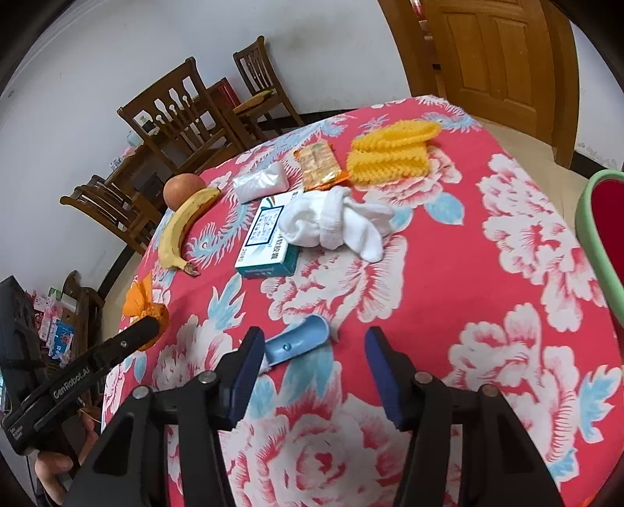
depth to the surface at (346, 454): 0.106m.
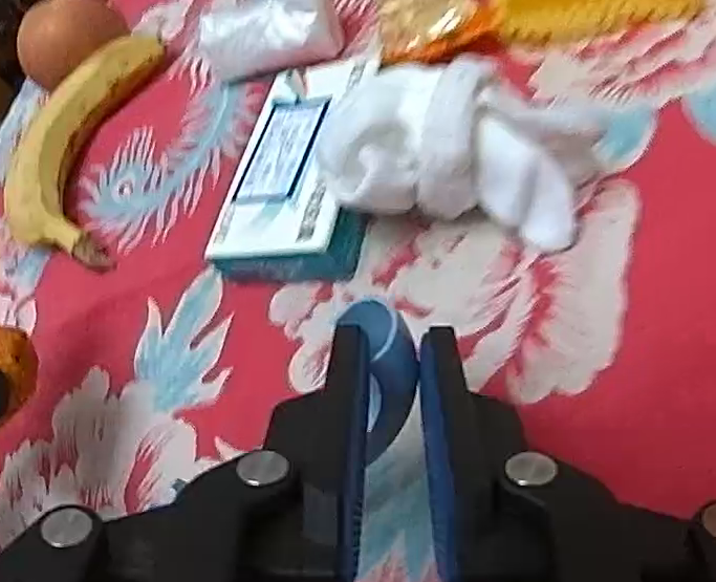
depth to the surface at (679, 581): 0.068m.
